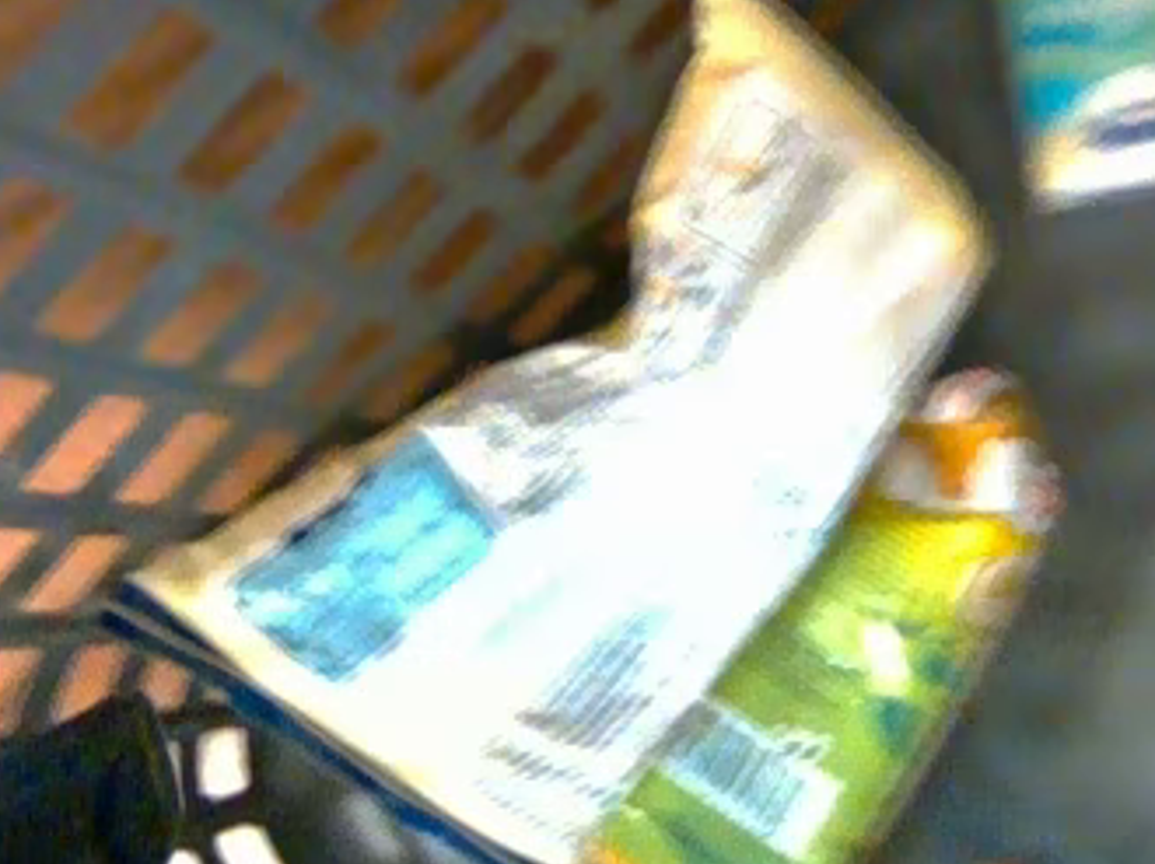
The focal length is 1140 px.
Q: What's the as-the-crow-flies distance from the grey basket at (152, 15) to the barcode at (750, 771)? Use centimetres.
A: 18 cm
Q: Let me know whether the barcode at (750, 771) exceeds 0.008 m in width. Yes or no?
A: yes
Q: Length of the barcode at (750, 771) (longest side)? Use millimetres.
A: 33 mm
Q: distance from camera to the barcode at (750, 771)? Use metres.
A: 0.24 m
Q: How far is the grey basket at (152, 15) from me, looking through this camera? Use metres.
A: 0.17 m
